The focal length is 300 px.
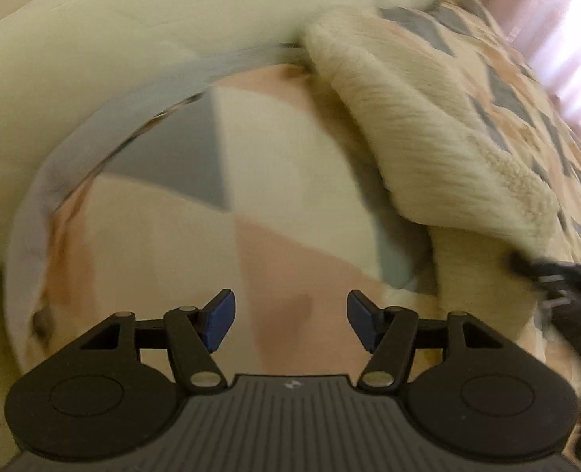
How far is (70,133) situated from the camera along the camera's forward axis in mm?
203

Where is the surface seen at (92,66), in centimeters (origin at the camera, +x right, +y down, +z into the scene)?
(-19.1, -16.0, 19.8)

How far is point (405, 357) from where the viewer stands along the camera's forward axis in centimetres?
6.9

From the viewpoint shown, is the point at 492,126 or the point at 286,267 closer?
the point at 286,267

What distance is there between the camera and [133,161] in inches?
8.23

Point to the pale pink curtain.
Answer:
(566, 32)

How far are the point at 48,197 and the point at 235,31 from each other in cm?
28.1

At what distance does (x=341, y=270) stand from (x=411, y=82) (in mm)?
269

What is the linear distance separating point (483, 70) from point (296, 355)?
690 mm

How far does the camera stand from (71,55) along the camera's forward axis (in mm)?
179

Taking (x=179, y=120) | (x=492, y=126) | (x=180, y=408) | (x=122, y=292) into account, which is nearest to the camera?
(x=180, y=408)

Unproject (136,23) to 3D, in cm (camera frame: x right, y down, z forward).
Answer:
(-16.0, -21.6, 21.2)

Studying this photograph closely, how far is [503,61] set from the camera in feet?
1.737

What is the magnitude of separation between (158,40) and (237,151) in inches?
6.67

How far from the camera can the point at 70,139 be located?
0.646ft

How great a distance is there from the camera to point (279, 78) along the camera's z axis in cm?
27.7

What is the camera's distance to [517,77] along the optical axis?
529mm

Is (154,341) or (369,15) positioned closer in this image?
(154,341)
